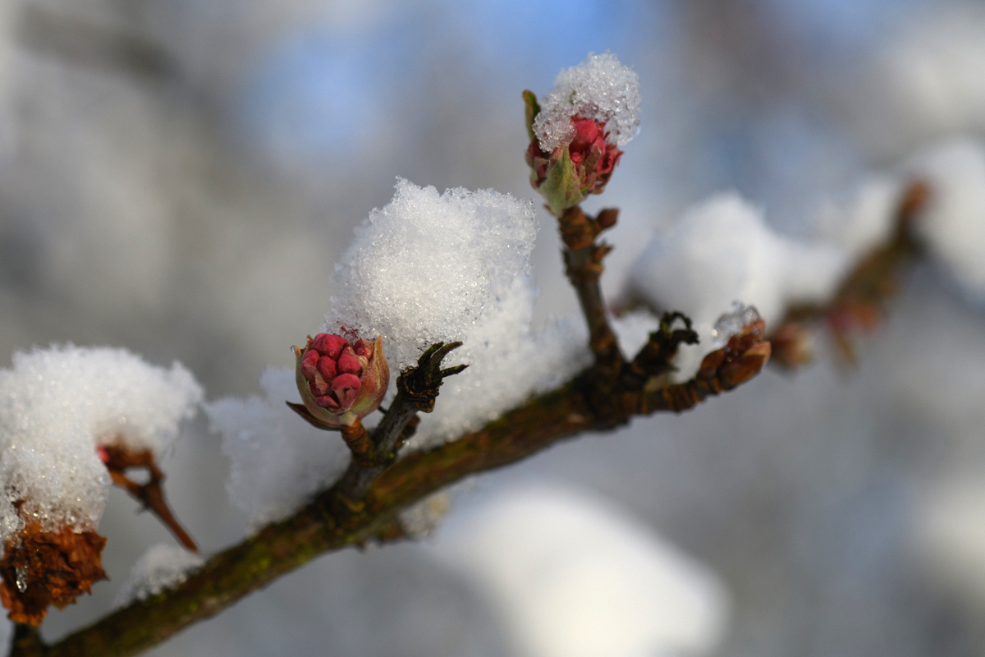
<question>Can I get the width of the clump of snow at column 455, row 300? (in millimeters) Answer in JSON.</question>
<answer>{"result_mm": 20}</answer>
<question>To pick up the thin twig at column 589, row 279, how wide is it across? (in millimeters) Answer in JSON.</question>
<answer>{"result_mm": 3}</answer>
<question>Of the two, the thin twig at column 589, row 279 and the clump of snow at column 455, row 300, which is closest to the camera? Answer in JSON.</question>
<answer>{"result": "clump of snow"}</answer>
